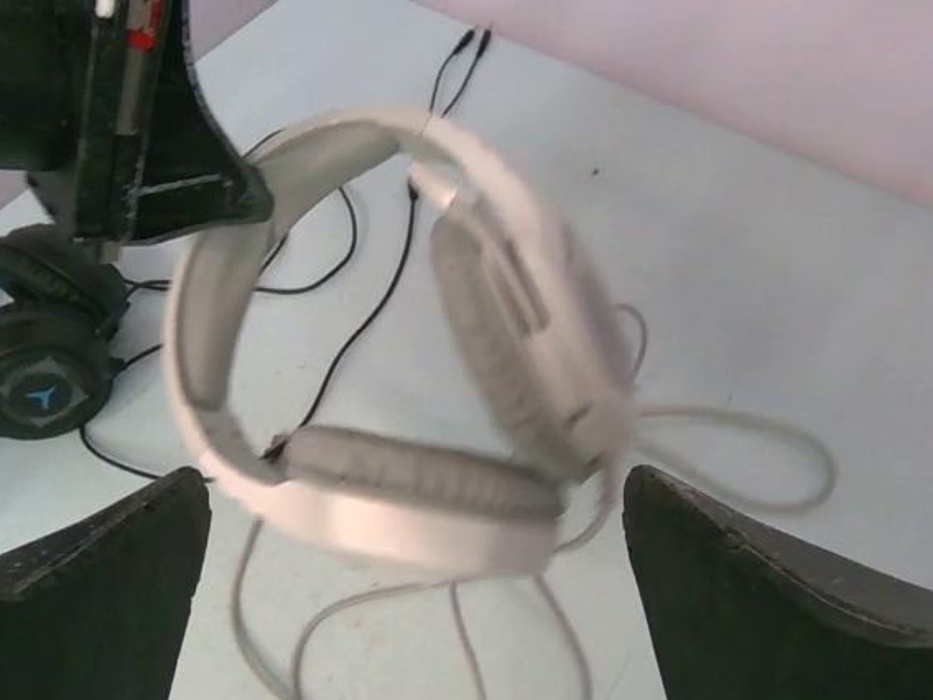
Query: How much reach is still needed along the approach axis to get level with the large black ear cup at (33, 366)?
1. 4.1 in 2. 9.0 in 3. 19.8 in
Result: 2
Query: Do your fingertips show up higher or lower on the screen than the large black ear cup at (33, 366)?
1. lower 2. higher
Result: 1
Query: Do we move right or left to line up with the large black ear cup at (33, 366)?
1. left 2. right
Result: 1
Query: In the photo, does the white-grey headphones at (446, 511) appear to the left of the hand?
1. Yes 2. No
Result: 2
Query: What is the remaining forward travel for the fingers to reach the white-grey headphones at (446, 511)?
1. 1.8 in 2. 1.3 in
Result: 1
